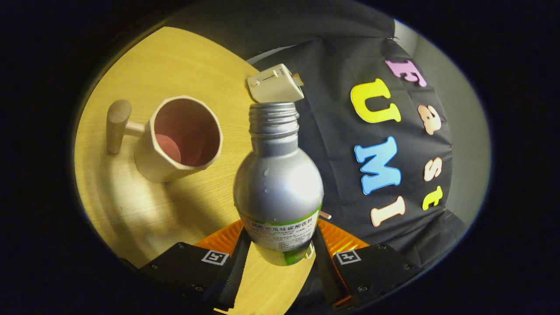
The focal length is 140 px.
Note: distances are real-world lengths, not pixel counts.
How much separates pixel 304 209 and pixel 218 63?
1.936ft

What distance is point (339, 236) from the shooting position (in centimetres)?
10.0

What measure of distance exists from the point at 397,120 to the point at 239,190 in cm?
92.9

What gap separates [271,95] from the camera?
45.8cm

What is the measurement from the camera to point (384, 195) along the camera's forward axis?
678 mm

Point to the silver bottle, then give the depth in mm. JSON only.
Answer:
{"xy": [278, 183], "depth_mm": 76}

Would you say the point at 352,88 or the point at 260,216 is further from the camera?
the point at 352,88

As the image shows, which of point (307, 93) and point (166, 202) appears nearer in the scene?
point (166, 202)

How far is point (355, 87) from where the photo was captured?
25.47 inches

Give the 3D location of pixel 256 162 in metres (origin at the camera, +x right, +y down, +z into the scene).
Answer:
(-0.016, -0.001, 0.081)

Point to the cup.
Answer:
(179, 139)

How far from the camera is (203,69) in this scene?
0.291m

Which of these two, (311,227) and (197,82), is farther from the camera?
(197,82)

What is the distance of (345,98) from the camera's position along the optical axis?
0.677 meters

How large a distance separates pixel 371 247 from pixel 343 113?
30.73 inches

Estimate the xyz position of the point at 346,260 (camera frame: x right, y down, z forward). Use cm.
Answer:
(3.9, 6.8, 6.2)

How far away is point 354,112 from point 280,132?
781 mm

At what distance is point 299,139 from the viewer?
30.44 inches

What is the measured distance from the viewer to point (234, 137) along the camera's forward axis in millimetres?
354
